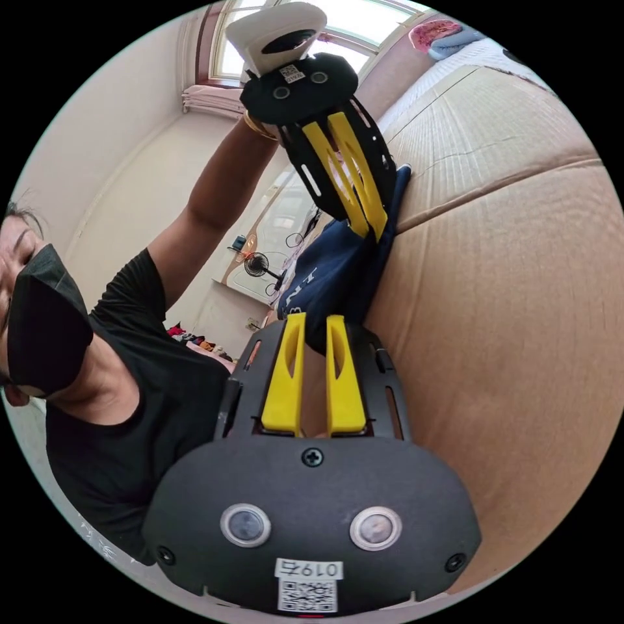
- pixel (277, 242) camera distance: 149.4 centimeters
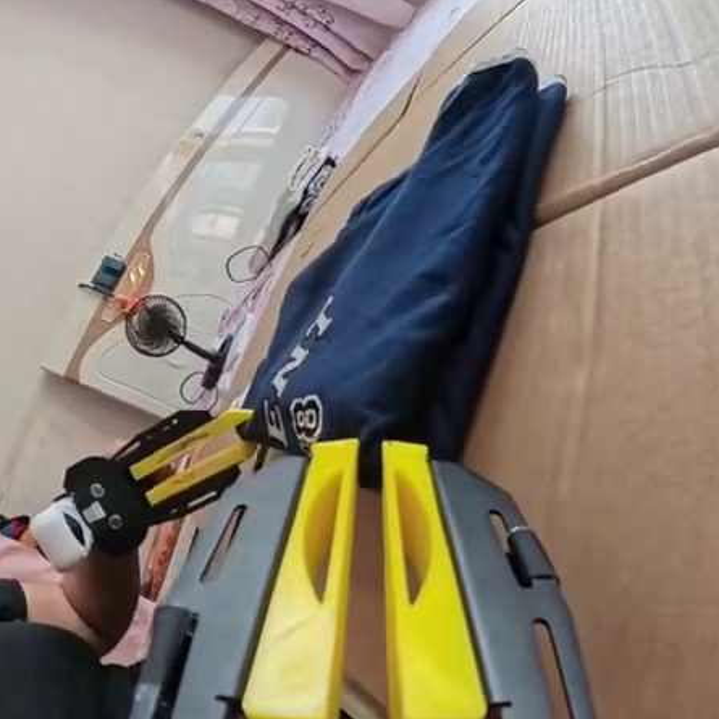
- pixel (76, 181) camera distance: 150.7 centimeters
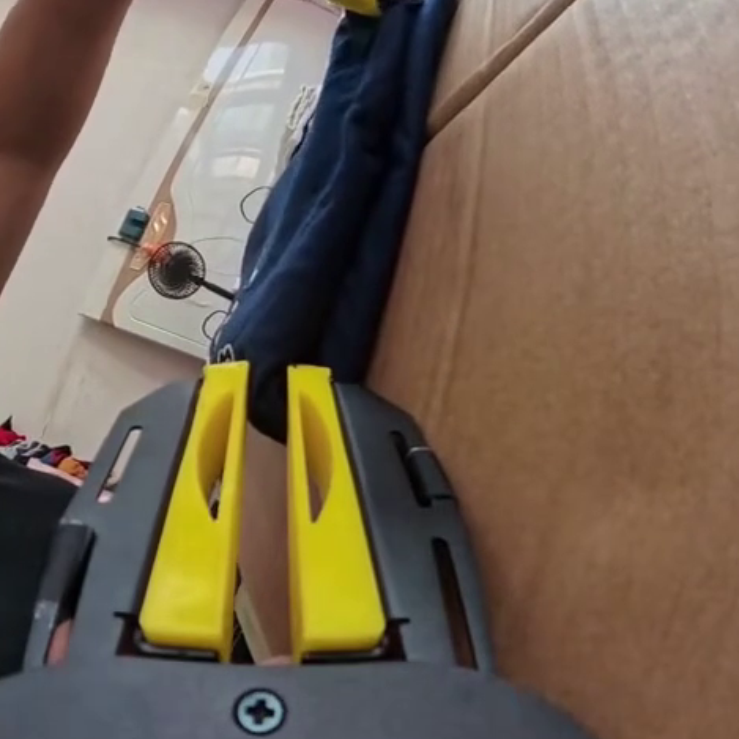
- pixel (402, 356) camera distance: 15.3 centimeters
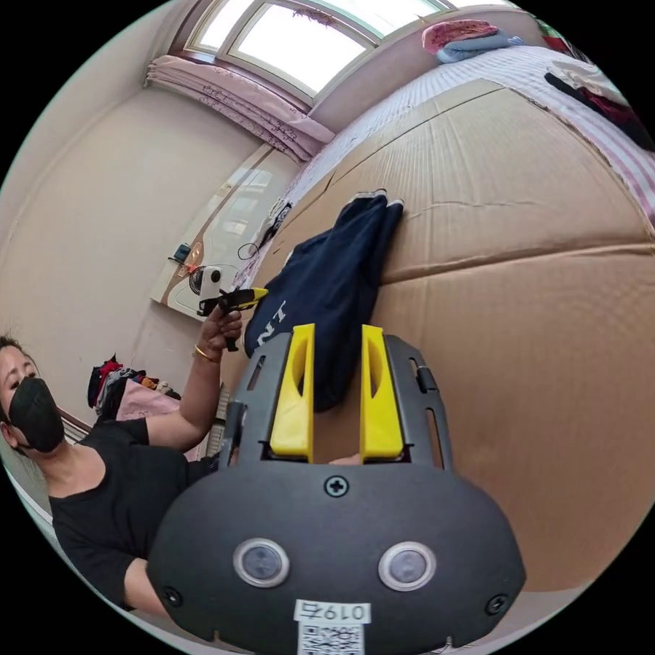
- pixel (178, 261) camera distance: 115.8 centimeters
